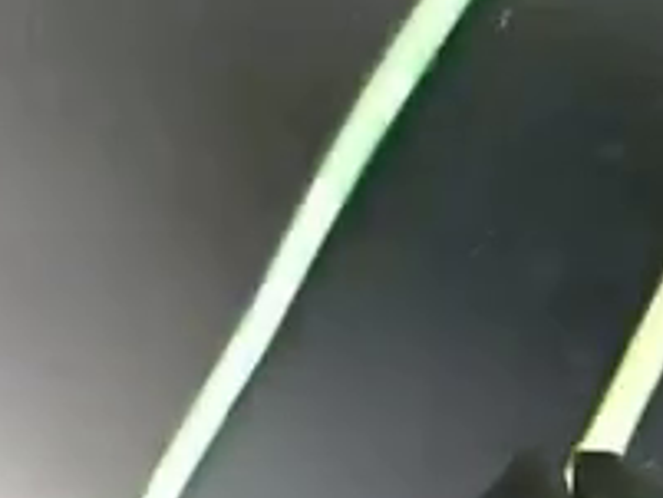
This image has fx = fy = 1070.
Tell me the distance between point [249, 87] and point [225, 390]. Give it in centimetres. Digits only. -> 3.7
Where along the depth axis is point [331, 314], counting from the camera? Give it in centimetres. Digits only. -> 12.8
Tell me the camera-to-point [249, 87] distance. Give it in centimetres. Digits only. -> 12.3
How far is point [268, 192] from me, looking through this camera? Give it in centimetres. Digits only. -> 12.6
